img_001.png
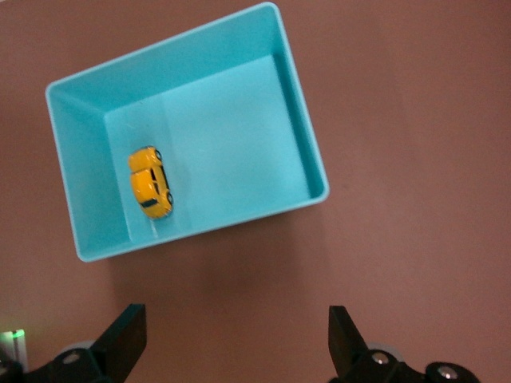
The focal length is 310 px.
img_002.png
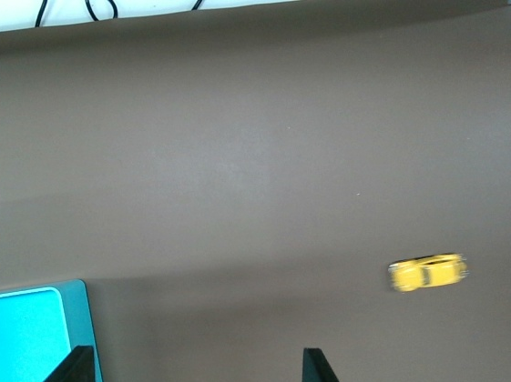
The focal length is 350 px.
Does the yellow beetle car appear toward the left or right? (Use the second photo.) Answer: right
